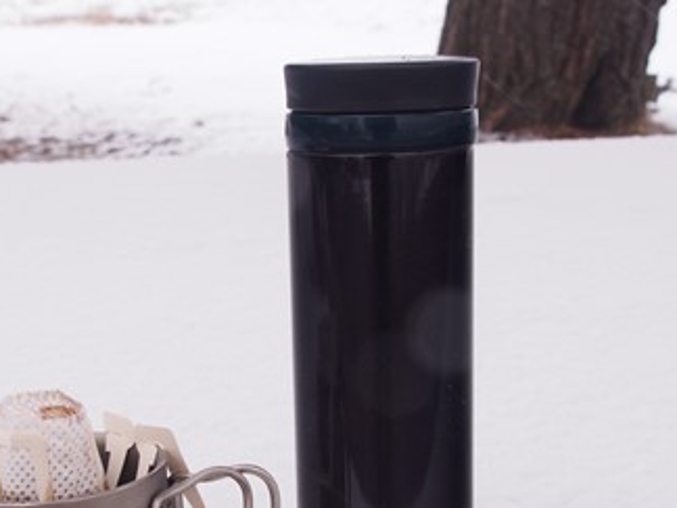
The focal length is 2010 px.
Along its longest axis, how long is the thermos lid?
58 mm.
